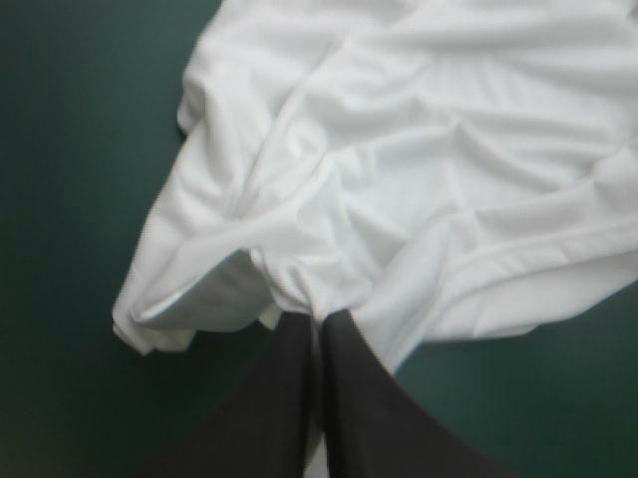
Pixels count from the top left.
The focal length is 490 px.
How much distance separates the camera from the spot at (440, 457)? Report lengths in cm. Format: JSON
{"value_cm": 6.2}
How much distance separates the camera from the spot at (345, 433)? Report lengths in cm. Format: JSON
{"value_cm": 6.9}
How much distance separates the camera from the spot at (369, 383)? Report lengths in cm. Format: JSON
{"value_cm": 8.3}
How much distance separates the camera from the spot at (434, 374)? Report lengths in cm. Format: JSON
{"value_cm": 29.6}
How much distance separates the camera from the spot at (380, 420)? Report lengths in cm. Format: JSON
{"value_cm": 7.2}
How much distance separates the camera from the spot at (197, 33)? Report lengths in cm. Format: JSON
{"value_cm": 32.2}
